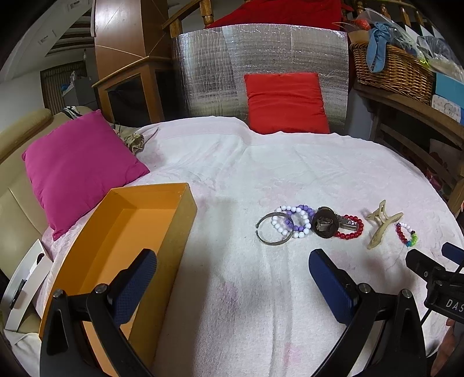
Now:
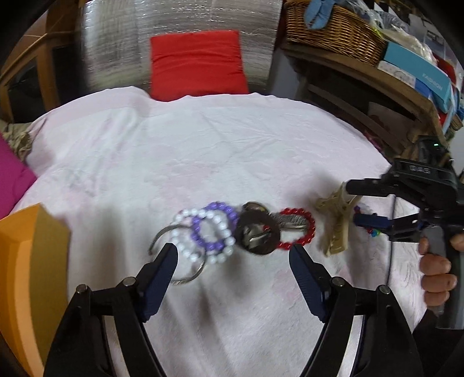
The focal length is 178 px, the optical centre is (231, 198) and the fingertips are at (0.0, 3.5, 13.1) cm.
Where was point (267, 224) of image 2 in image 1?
[332, 219]
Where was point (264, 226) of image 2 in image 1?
[329, 219]
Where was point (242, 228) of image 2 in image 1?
[317, 218]
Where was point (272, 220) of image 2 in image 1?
[335, 218]
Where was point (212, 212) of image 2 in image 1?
[300, 208]
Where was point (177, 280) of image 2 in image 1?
[271, 242]
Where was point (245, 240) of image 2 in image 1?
[317, 225]
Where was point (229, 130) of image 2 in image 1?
[313, 163]
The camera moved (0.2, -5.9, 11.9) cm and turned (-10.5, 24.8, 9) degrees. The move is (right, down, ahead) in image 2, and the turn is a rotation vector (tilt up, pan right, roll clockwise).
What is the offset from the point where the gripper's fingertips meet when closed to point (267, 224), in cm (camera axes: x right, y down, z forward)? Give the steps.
Same point in image 1: (332, 219)
Lens distortion: noticeable, but triangulation still works here
Corrected for the turn = (332, 219) rotated by (10.5, -24.8, -9) degrees = (245, 177)
Parallax in y = 177 − 224 = -47 px
Pixels from centre = 177 − 198 = -21 px
Depth = (focal length × move down − pixels from centre × move ahead) ÷ parallax = (178 × (-5.9) − (-21) × 11.9) ÷ (-47) = (-1050.2 − (-249.9)) ÷ (-47) = -800.3 ÷ (-47) = 17.0 cm
Right of the camera = (x − centre x) × depth ÷ focal length = (267 − 231) × 17.0 ÷ 178 = 3.4 cm
Down from the camera = (y − centre y) × depth ÷ focal length = (224 − 198) × 17.0 ÷ 178 = 2.5 cm
From the fingertips = (right, down, depth) − fingertips = (3.4, 2.5, 17.0) − (0.0, 3.5, 13.1) = (3.4, -1.0, 3.9) cm
If I closed now, would that point be between the fingertips? no
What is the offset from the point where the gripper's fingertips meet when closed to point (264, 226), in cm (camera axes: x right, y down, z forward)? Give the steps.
Same point in image 1: (329, 219)
Lens distortion: noticeable, but triangulation still works here
Corrected for the turn = (329, 219) rotated by (10.5, -24.8, -9) degrees = (243, 177)
Parallax in y = 177 − 226 = -49 px
Pixels from centre = 177 − 198 = -21 px
Depth = (focal length × move down − pixels from centre × move ahead) ÷ parallax = (178 × (-5.9) − (-21) × 11.9) ÷ (-49) = (-1050.2 − (-249.9)) ÷ (-49) = -800.3 ÷ (-49) = 16.3 cm
Right of the camera = (x − centre x) × depth ÷ focal length = (264 − 231) × 16.3 ÷ 178 = 3.0 cm
Down from the camera = (y − centre y) × depth ÷ focal length = (226 − 198) × 16.3 ÷ 178 = 2.6 cm
From the fingertips = (right, down, depth) − fingertips = (3.0, 2.6, 16.3) − (0.0, 3.5, 13.1) = (3.0, -0.9, 3.2) cm
If I closed now, would that point be between the fingertips? no
